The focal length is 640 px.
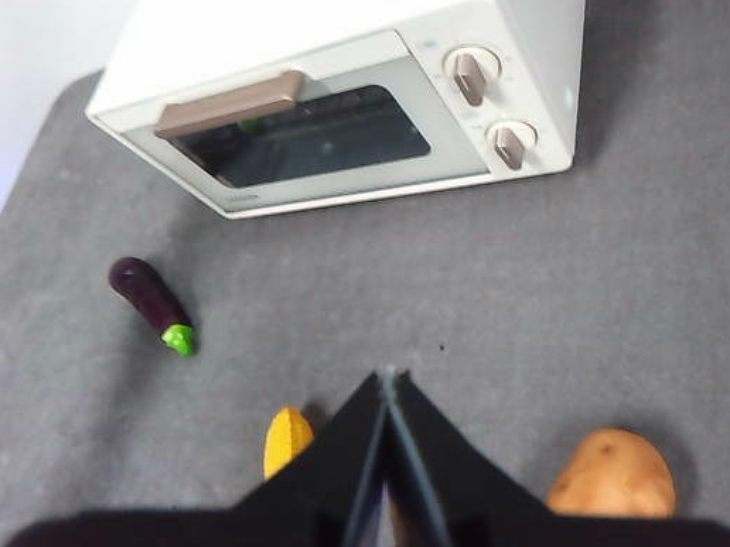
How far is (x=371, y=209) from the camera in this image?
60.7cm

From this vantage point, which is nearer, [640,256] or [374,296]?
[640,256]

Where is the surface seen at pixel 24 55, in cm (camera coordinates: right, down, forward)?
(-55.4, -35.6, 106.5)

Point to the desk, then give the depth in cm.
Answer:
[667, 294], 42.9 cm

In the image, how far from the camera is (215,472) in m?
0.56

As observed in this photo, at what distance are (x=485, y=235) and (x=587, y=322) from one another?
4.64 inches

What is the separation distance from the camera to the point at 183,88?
476 millimetres

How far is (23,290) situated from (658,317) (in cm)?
77.6

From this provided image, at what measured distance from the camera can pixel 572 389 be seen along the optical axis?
434mm

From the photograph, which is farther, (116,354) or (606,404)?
(116,354)

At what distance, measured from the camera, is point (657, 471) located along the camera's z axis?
349 millimetres

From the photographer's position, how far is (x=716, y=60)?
1.608ft

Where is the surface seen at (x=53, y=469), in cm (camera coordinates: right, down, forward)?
(-31.7, 20.0, 67.0)

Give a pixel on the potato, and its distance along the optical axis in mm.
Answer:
(613,474), 349 mm

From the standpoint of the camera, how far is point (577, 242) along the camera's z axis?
1.579 feet

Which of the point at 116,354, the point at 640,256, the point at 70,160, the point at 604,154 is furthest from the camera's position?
the point at 70,160

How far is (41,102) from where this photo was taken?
44.87 inches

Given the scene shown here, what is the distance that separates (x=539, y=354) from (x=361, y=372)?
149mm

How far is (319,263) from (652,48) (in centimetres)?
34.8
